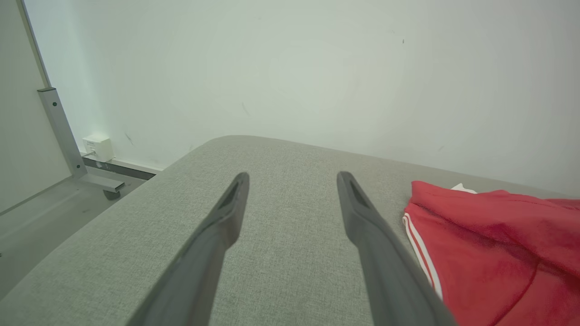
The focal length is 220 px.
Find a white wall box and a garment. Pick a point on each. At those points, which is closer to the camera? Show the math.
White wall box: at (97, 146), depth ≈ 81.7 cm
Garment: at (493, 244), depth ≈ 25.2 cm
Compare the depths: 25.2 < 81.7
Closer to the camera: garment
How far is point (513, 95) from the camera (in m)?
0.518
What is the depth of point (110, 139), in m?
0.834
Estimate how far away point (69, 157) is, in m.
0.706
